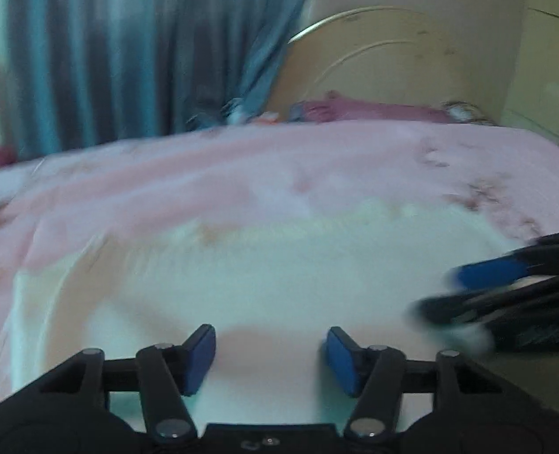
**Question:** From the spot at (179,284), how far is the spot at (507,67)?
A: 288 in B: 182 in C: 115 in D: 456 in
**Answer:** C

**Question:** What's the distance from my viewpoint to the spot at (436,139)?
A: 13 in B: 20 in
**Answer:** B

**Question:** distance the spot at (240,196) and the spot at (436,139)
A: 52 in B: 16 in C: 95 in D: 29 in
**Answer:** B

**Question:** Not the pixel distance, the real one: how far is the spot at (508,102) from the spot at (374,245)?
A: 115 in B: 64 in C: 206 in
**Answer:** A

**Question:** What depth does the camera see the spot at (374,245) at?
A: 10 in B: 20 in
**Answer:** A

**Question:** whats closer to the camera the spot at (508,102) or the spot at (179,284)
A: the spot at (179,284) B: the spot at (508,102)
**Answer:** A

